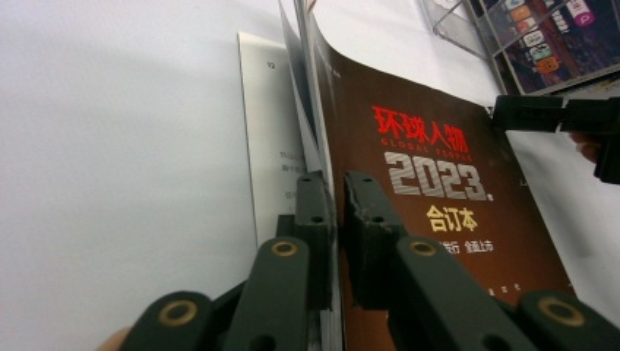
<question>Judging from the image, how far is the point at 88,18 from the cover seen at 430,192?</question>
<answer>Approximately 163 millimeters.</answer>
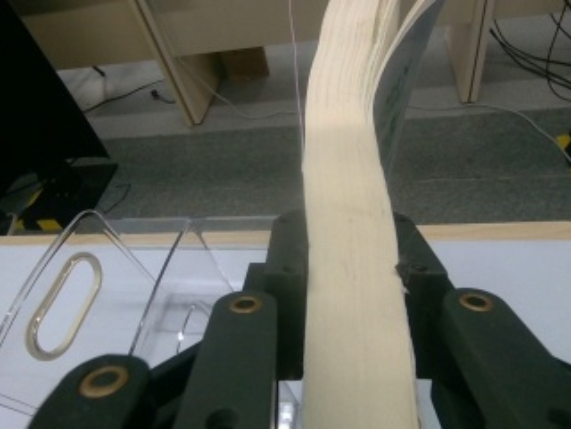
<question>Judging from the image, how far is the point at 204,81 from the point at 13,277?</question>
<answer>Approximately 1434 millimeters.</answer>
